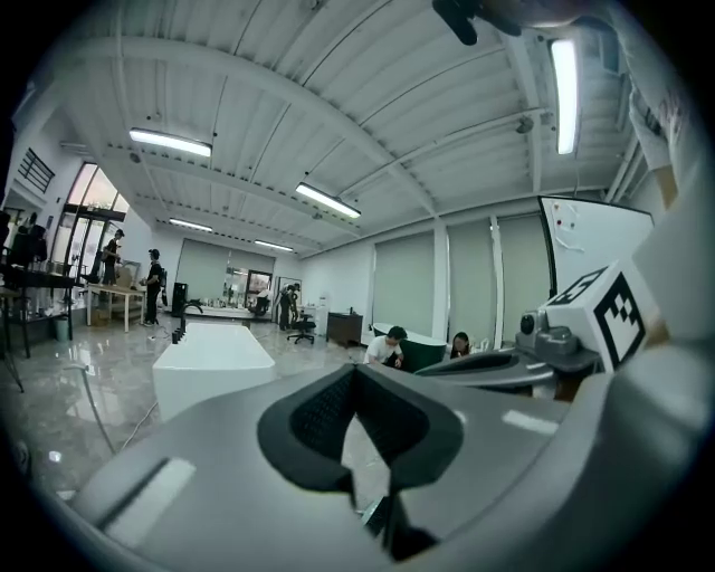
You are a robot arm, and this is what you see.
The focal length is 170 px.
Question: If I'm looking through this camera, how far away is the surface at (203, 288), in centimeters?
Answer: 427.7 centimeters

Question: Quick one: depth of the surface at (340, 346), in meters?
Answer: 3.711 meters

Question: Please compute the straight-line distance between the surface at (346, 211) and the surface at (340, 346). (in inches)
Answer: 111.4 inches

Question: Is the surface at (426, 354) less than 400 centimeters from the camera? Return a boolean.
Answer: True

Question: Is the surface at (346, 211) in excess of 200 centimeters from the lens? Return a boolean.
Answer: True

